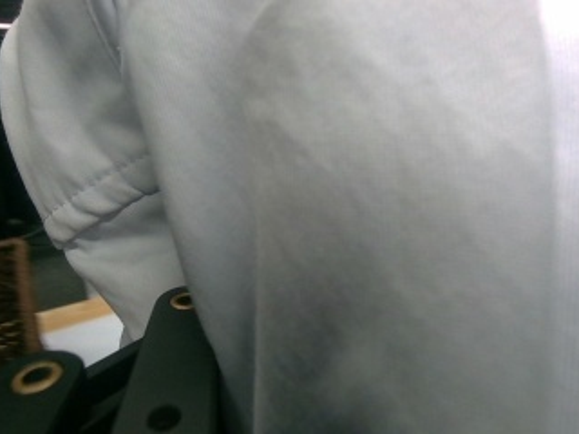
[request] Is it the spot at (47, 322) or the spot at (386, 174) that's farther from the camera?
[reply] spot at (47, 322)
[request] Quick one: the spot at (183, 179) or the spot at (33, 333), which is farther out from the camera?
[reply] spot at (33, 333)
[request] Please give distance of the spot at (37, 248) from the spot at (386, 174). Measure in millimetres.
[reply] 1818
[request] In this image, which is closer: the spot at (37, 248) or the spot at (241, 219)?
[reply] spot at (241, 219)
